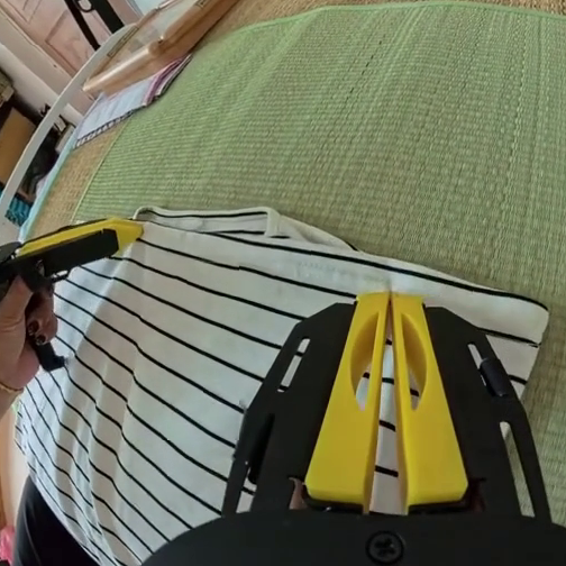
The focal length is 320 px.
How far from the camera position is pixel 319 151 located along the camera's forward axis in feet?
1.06

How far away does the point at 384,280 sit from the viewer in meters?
0.22

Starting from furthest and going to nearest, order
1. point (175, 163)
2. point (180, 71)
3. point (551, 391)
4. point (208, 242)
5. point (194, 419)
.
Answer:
point (180, 71), point (175, 163), point (208, 242), point (194, 419), point (551, 391)

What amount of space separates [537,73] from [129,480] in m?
0.61

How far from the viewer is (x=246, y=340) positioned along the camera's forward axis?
263 millimetres

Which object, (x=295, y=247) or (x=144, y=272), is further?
(x=144, y=272)

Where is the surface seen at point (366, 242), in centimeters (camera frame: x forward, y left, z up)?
(26.0, -6.9, 3.5)

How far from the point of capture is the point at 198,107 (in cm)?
49.0

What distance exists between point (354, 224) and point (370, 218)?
15 mm

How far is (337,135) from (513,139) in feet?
0.59

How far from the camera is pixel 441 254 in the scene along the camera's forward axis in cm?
22.3

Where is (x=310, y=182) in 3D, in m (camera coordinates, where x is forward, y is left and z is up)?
(0.314, -0.024, 0.101)

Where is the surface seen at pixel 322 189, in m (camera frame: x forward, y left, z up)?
(0.304, -0.036, 0.091)

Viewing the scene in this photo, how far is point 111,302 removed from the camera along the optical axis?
0.38 metres

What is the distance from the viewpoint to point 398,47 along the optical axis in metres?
0.33

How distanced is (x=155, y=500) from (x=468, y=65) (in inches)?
21.99

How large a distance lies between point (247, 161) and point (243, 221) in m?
0.10

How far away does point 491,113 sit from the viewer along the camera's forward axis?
240 millimetres

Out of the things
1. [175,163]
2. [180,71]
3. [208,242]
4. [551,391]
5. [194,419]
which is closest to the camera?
[551,391]

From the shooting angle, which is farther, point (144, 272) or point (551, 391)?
point (144, 272)

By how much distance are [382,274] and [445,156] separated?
135mm

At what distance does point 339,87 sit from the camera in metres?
0.35

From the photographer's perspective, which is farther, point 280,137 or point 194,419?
point 280,137
